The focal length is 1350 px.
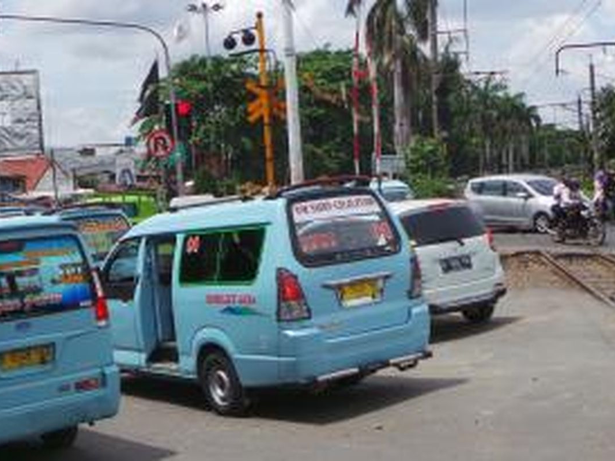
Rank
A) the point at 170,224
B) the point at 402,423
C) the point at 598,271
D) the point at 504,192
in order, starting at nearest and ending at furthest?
the point at 402,423, the point at 170,224, the point at 598,271, the point at 504,192

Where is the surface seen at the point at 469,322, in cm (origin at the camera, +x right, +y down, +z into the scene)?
(200, 114, 1672)

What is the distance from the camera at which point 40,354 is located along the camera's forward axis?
931cm

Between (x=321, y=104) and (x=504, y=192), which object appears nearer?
(x=504, y=192)

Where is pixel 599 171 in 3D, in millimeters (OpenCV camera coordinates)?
(8538, -1726, 39560)

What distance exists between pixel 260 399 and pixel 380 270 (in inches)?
65.0

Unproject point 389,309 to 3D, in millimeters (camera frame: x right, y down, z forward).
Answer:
(688, 666, 11367)

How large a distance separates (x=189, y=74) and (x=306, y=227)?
2344 inches

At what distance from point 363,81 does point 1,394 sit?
212ft

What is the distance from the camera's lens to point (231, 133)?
6765cm

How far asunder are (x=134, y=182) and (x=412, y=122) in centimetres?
3285

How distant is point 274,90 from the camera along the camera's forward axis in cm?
2868

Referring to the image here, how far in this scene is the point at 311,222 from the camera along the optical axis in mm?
11079

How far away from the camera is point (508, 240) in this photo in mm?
32584

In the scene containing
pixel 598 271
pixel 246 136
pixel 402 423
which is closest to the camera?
pixel 402 423

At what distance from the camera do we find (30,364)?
30.4 ft

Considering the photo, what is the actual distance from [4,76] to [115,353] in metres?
60.8

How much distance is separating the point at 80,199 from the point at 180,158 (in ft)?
93.2

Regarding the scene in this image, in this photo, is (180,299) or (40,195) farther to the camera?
(40,195)

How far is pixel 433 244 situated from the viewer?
15.8 metres

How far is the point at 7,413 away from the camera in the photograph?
9.03 metres

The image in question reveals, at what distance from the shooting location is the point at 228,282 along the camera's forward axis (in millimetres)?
11267
